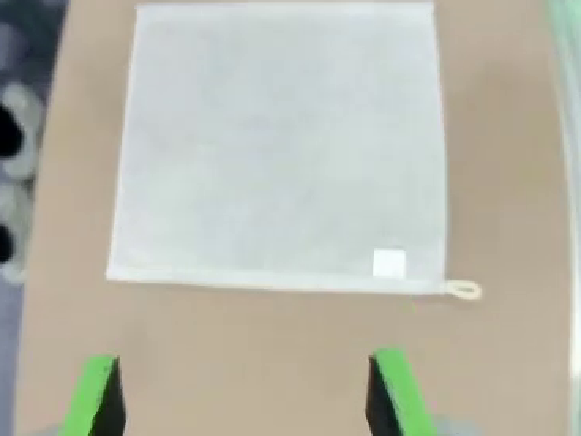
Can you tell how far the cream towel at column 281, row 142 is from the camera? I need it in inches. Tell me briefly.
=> Maybe 24.1 inches.
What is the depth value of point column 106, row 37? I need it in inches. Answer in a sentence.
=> I'd estimate 26.0 inches.
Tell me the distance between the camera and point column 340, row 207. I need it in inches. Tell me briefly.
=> Close to 23.3 inches.
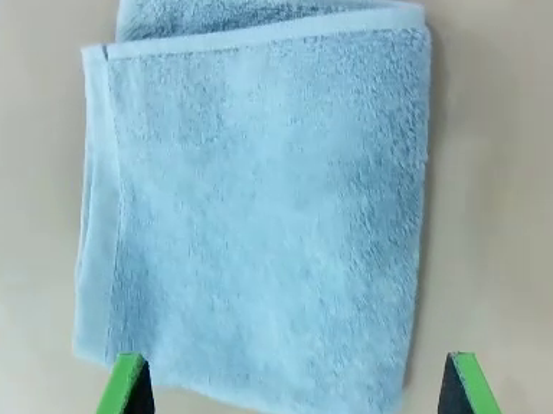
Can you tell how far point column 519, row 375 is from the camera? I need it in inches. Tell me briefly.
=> Maybe 8.2 inches.
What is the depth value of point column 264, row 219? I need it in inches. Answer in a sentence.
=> I'd estimate 9.6 inches.
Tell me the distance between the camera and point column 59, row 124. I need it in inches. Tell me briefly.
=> Close to 11.6 inches.
